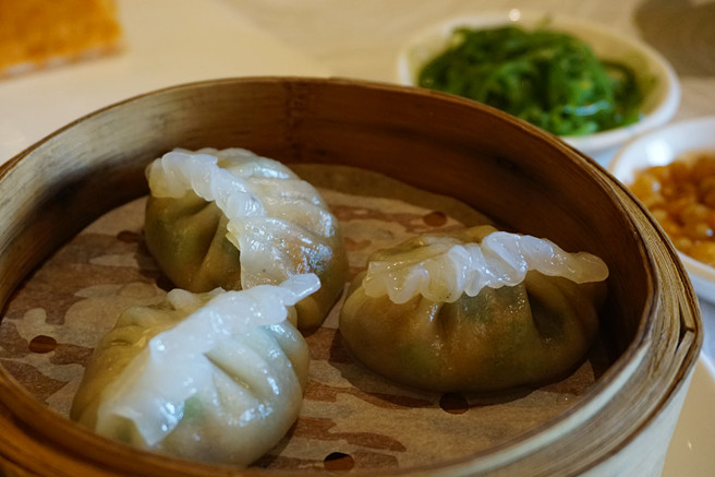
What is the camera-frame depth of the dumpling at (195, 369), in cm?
23.4
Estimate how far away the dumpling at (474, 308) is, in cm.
25.5
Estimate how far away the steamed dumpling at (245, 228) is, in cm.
27.7
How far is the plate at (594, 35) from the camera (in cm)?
41.1
